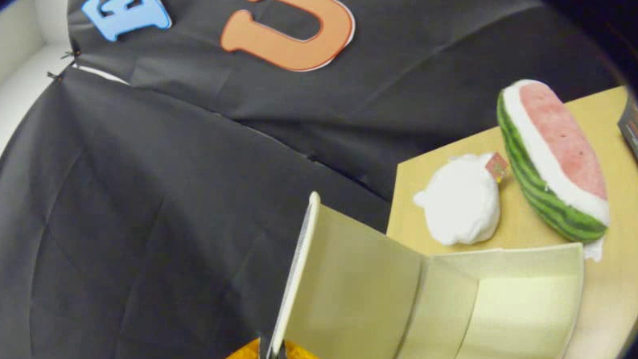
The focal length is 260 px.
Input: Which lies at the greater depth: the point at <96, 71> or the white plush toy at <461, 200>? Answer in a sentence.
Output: Between the point at <96, 71> and the white plush toy at <461, 200>, the greater distance from the camera belongs to the point at <96, 71>.
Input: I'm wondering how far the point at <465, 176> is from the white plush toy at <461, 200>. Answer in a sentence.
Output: Measured in 3D, the distance from the white plush toy at <461, 200> to the point at <465, 176> is 4.8 centimeters.
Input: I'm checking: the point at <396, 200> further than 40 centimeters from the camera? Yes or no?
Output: yes
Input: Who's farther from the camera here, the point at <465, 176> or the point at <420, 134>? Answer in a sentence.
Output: Between the point at <465, 176> and the point at <420, 134>, the object deeper in the scene is the point at <420, 134>.
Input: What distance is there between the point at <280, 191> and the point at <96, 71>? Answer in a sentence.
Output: The vector from the point at <280, 191> to the point at <96, 71> has a length of 105.7 centimeters.
